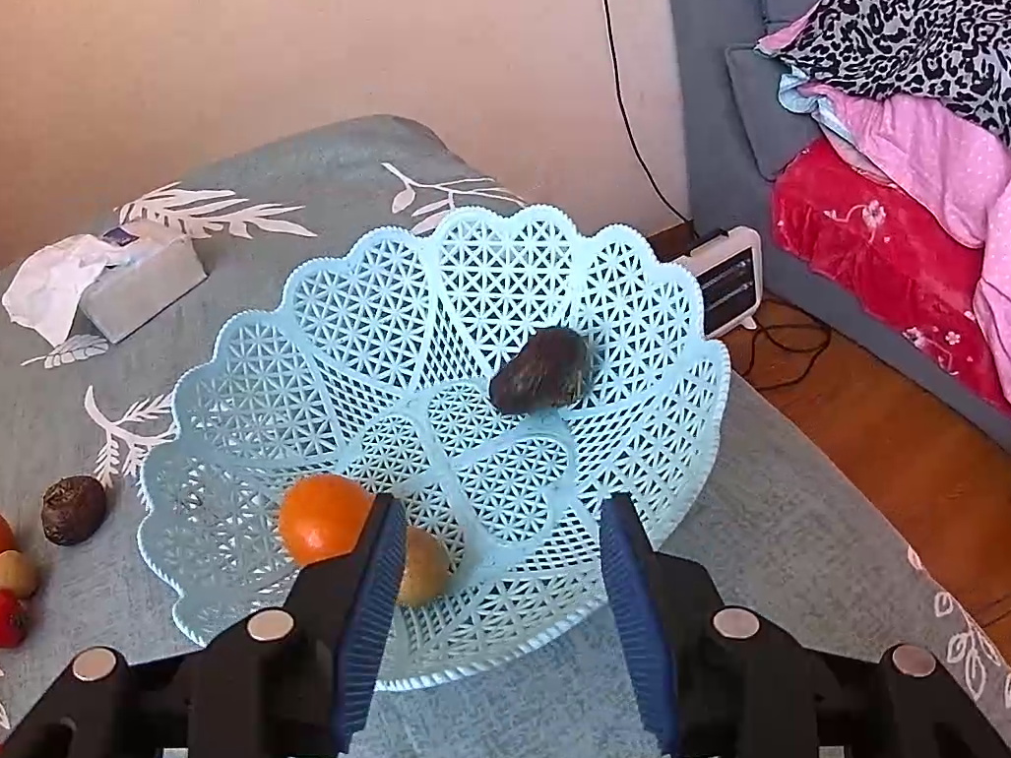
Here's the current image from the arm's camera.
(1) Can you measure the small yellowish round fruit near column 424, row 578 to the tissue box near column 129, row 294 (centimetres)? Reply in plain English.
Solution: The segment joining the small yellowish round fruit near column 424, row 578 and the tissue box near column 129, row 294 has a length of 32.3cm.
(2) What width must the gripper clear to close on the dark fruit near column 550, row 374 (centimetres)? Reply in plain English.
Solution: The dark fruit near column 550, row 374 is roughly 3.9cm across.
(3) When you look at this photo, can you tell me which of the two, the pale blue lattice basket or the dark fruit near column 550, row 374, is positioned farther away from the camera that took it? Reply in plain English.
Solution: Of the two, the pale blue lattice basket and the dark fruit near column 550, row 374, the farther is the pale blue lattice basket.
(4) Tell me the distance between the dark fruit near column 550, row 374 and the pale blue lattice basket near column 364, row 378. In centimetres, please. Reply in plain English.
Solution: Taking depth into account, the dark fruit near column 550, row 374 and the pale blue lattice basket near column 364, row 378 are 9.7cm apart.
(5) How far away does the tissue box near column 129, row 294 sit from the point where this was shot (centimetres)? Reply in plain English.
Solution: The range from the camera to the tissue box near column 129, row 294 is 37.1cm.
(6) For this image, determine the depth of the small yellowish round fruit near column 424, row 578. In centimetres, please. Reply in plain English.
Solution: In this image, the depth of the small yellowish round fruit near column 424, row 578 is roughly 18.5cm.
